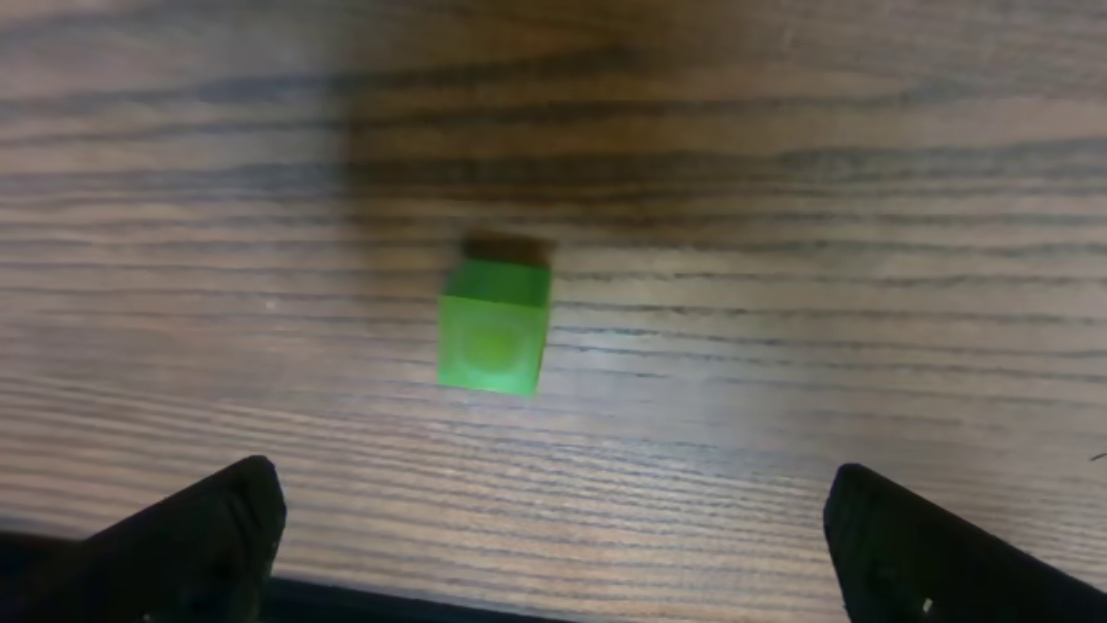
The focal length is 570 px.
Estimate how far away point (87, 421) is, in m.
0.195
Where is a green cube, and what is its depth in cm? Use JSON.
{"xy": [493, 301], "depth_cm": 13.3}
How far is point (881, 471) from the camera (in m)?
0.179
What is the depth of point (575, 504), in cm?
19.4
